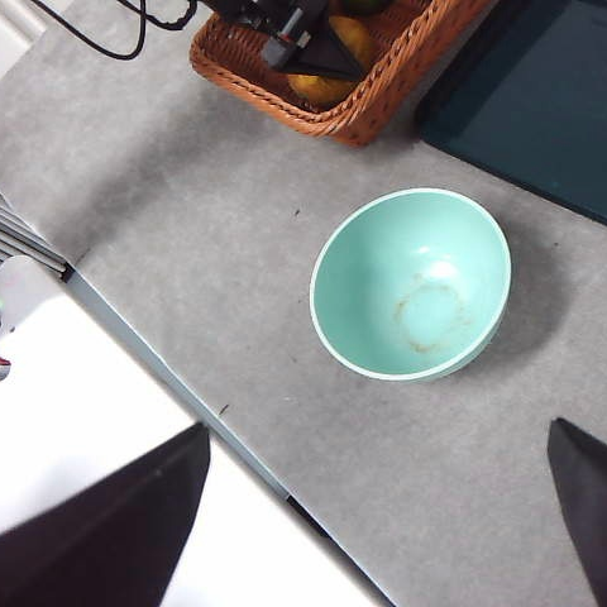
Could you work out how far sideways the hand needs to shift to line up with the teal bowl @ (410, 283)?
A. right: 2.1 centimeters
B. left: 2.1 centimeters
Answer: A
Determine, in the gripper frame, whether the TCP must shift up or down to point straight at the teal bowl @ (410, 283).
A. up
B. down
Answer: B
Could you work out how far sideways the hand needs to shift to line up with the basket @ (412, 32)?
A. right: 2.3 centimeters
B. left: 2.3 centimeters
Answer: A
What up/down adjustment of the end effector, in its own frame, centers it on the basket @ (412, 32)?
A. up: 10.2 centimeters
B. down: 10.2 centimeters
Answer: A
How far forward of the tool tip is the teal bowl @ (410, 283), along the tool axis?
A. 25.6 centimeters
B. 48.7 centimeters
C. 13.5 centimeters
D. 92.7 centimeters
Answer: A
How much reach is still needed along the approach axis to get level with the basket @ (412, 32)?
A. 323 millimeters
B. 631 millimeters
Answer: A
